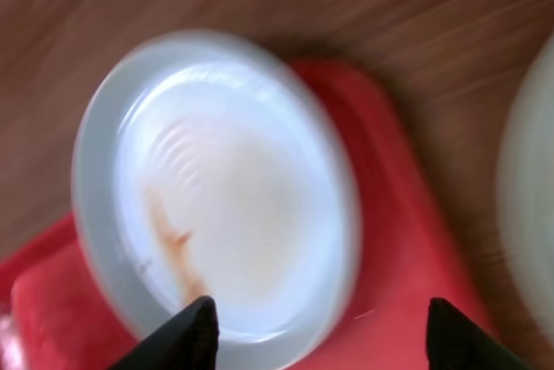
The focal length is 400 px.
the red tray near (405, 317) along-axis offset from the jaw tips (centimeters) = 7.3
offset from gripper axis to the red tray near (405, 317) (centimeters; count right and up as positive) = 4.0, -7.3
